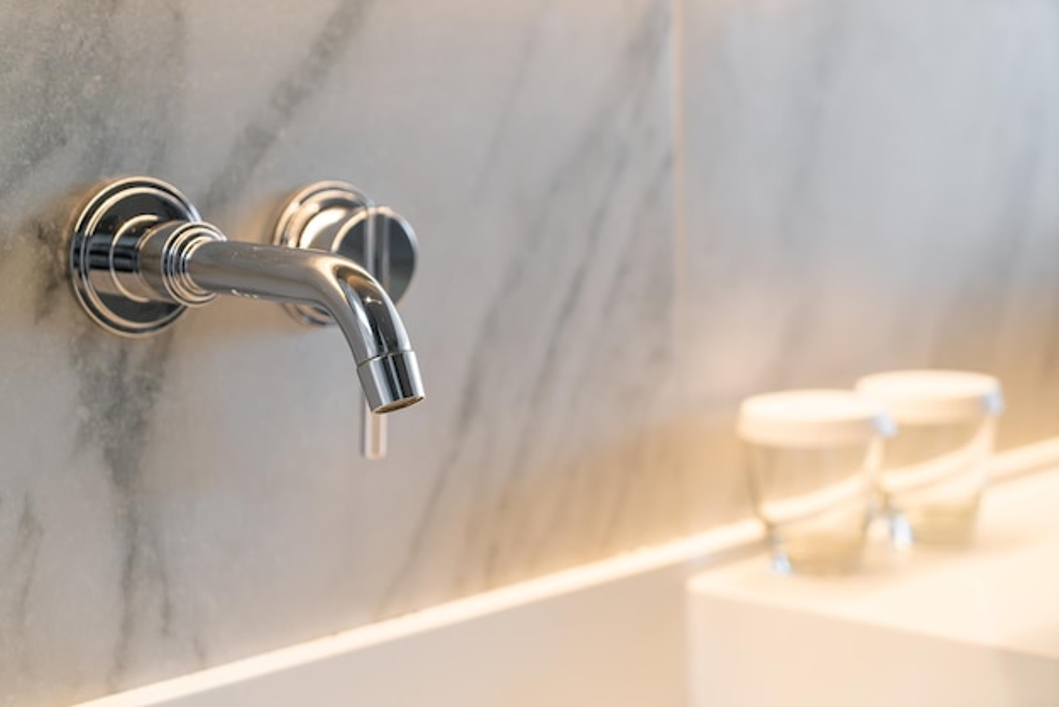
How far is the round wall flange @ (119, 252) from me, looking through this camera? Tell me briefly.
It's about 79.3cm away.
How far is the chrome faucet from me, looking through this camera? Tell me briefly.
It's about 77.3cm away.
How far is the surface at (449, 454) from me, looking through this camera? Tell me briefly.
It's about 96.3cm away.
How far is the surface at (1009, 219) from me, looking through this camera? Tell me briefly.
It's about 142.2cm away.
How far is the faucet aerator from me, looking through this camera? Tell me briefly.
It's about 72.9cm away.
How far is the glass tumbler @ (812, 474) from me, looking through this camera? Tell me briefly.
It's about 103.6cm away.
I'm trying to tell which is farther from the camera, the faucet handle @ (354, 242) or the curved faucet spout @ (327, 295). Tell me briefly.
The faucet handle is further.
